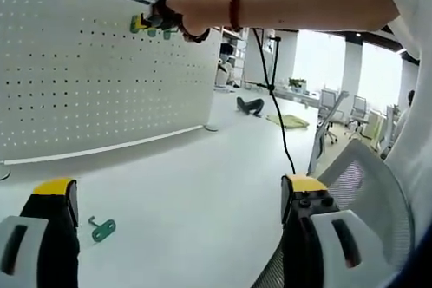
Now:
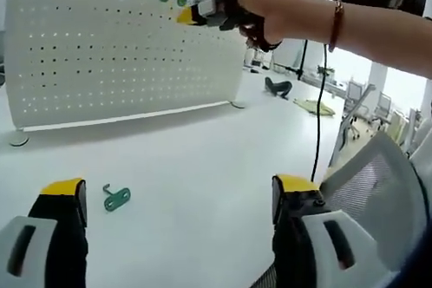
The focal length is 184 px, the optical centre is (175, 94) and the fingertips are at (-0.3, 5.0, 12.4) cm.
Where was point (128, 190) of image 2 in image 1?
[113, 221]
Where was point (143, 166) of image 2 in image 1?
[125, 197]
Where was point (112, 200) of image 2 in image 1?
[99, 232]
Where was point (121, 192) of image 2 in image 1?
[106, 223]
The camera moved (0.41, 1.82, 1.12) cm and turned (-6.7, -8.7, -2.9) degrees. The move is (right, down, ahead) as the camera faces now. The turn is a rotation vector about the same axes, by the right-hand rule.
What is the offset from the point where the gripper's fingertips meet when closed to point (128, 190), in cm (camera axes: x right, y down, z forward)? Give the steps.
Match in image 1: (113, 221)
Lens distortion: too large to triangulate
Depth ~ 22.4 cm
Right of the camera ~ -6.5 cm
Down from the camera ~ 13.2 cm
Offset = (right, down, depth) - fingertips = (-6.5, 13.2, 22.4) - (-0.3, 5.0, 12.4) = (-6.2, 8.2, 10.0) cm
Would closing now pinch that exact spot? no
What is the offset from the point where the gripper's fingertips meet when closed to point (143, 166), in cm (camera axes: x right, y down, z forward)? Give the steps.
Match in image 1: (125, 197)
Lens distortion: too large to triangulate
Depth ~ 30.0 cm
Right of the camera ~ -5.7 cm
Down from the camera ~ 12.6 cm
Offset = (right, down, depth) - fingertips = (-5.7, 12.6, 30.0) - (-0.3, 5.0, 12.4) = (-5.4, 7.6, 17.6) cm
Would closing now pinch that exact spot? no
